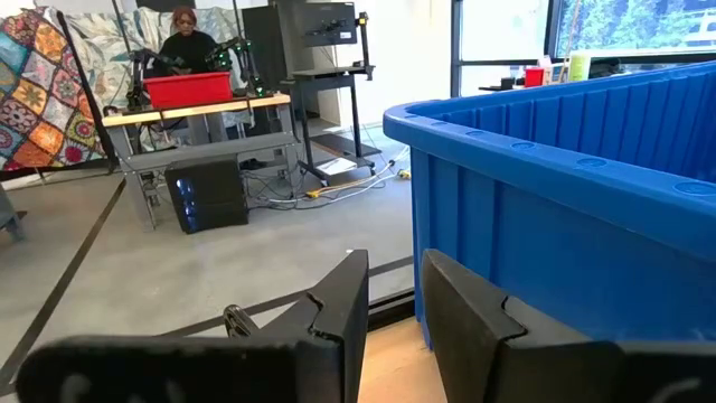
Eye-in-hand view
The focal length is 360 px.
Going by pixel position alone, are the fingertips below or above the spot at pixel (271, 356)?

above

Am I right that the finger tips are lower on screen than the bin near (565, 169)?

yes

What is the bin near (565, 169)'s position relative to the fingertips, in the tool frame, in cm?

right by 5.9 centimeters, up by 2.5 centimeters, forward by 2.2 centimeters

